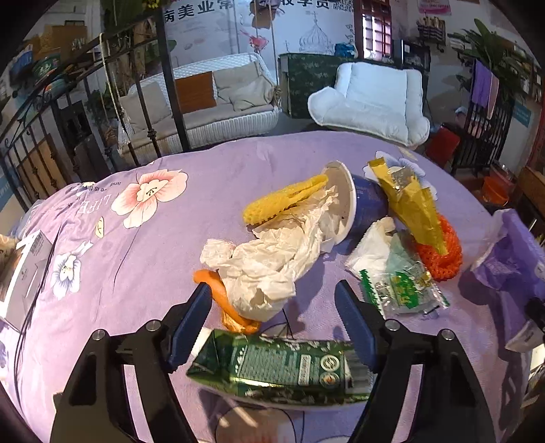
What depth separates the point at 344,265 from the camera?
0.661 feet

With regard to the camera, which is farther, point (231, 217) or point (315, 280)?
point (231, 217)

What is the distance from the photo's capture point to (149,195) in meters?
0.304

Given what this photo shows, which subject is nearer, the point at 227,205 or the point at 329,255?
the point at 329,255

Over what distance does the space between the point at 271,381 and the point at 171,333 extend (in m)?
0.064

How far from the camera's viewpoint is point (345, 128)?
1.094m

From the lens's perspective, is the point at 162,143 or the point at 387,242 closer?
the point at 387,242

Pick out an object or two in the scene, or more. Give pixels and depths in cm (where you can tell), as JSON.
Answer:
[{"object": "tipped blue paper cup", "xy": [354, 201], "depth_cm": 17.9}, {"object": "yellow foil bag", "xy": [412, 204], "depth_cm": 15.9}, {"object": "white box", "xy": [24, 273]}, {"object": "green clear wrapper", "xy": [402, 286]}, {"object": "green drink carton", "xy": [283, 368]}]

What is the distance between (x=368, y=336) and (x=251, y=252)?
10.1 centimetres

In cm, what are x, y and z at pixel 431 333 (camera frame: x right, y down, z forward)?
(14.3, 9.5, 13.2)

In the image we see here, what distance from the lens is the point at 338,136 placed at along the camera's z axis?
375 millimetres

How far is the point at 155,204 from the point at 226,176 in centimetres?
12.2

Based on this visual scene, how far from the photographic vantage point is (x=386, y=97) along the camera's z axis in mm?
1283

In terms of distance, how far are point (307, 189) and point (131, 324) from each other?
22.6 centimetres

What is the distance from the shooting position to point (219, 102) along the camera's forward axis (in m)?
1.368

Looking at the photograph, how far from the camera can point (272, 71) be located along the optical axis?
1906mm

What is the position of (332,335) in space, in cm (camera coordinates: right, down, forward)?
(5.0, 8.9, 15.5)

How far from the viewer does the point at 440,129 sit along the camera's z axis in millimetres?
1164
